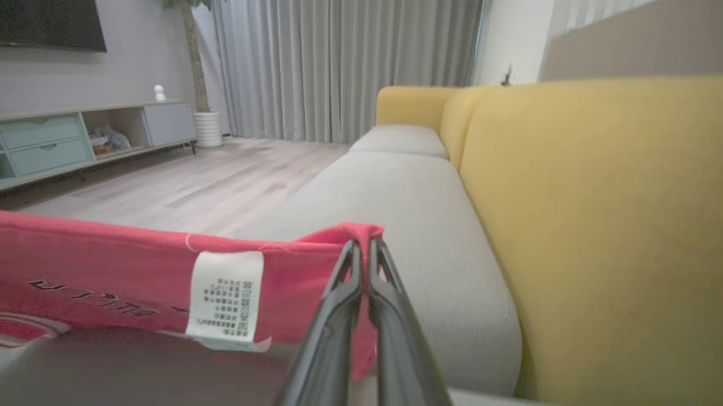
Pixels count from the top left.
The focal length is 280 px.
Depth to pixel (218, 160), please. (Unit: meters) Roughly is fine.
2.5 m
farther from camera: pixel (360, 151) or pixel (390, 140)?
pixel (390, 140)
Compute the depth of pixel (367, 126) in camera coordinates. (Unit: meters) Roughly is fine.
3.4 m
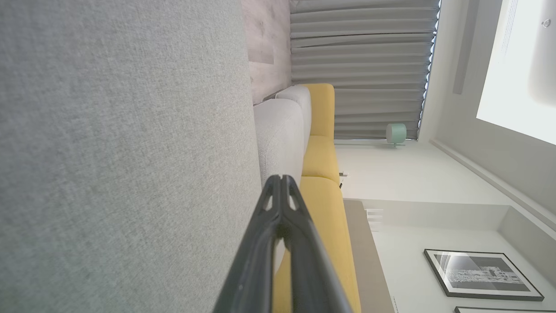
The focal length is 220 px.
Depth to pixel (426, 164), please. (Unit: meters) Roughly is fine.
2.6 m
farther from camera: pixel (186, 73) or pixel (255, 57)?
pixel (255, 57)
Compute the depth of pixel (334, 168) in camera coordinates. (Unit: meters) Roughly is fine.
1.9 m
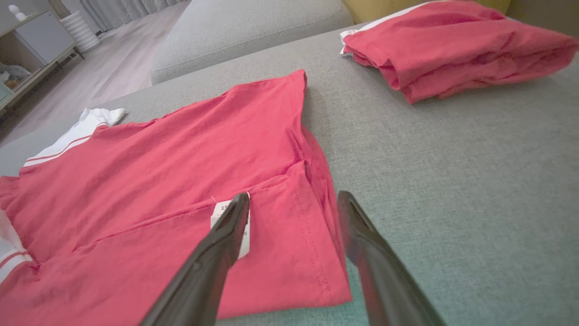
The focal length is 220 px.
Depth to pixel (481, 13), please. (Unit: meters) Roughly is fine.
0.2 m
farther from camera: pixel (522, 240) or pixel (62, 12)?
pixel (62, 12)
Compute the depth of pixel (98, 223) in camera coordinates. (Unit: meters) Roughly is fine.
0.2 m
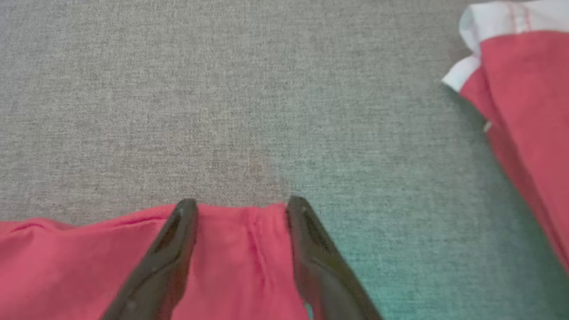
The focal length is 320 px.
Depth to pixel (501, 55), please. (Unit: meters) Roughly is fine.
0.1 m
